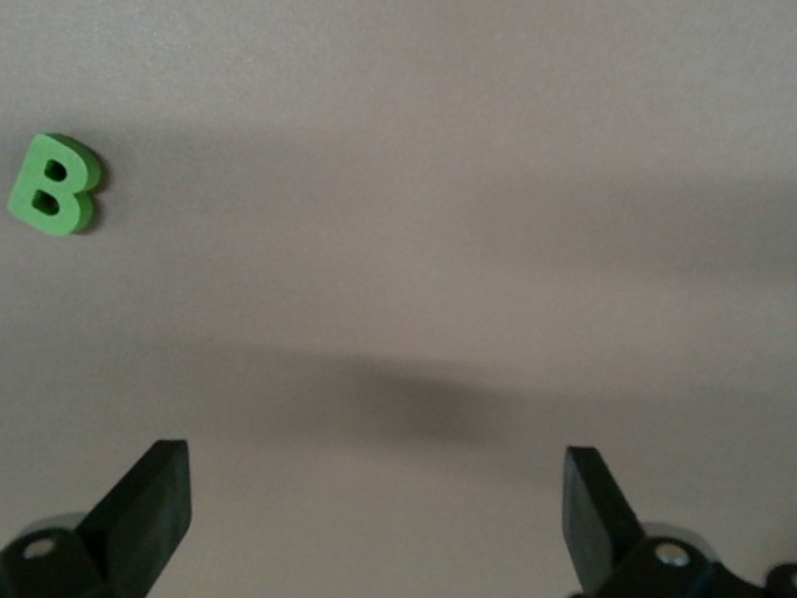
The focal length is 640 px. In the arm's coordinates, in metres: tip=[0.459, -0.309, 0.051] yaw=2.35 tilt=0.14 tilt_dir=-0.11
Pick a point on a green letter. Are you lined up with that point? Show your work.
Green letter: pixel (59, 171)
Spot straight below the gripper: (405, 386)
Gap right in the picture ≈ -0.116 m
Gap up in the picture ≈ 0.076 m
Picture right, in the arm's axes = (cos(yaw), sin(yaw)) = (cos(2.35), sin(2.35)) = (-0.703, 0.711)
Picture up, in the arm's axes = (-sin(yaw), cos(yaw)) = (-0.711, -0.703)
Move = gap right · picture right + gap up · picture up = -0.116 · (-0.703, 0.711) + 0.076 · (-0.711, -0.703) = (0.028, -0.136) m
New position = tip + move = (0.459, -0.309) + (0.028, -0.136) = (0.487, -0.445) m
Length of the move = √(0.028² + (-0.136)²) = 0.139 m
Lined up (within 0.02 m)? 0.139 ≥ 0.02, so no
